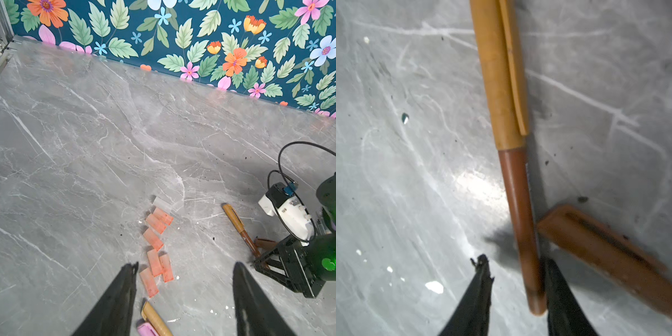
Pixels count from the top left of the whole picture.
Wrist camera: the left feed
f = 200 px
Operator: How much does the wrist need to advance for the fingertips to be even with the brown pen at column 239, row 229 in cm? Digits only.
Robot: 23.1
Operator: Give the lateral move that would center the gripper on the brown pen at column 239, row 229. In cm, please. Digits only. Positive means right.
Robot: +10.9
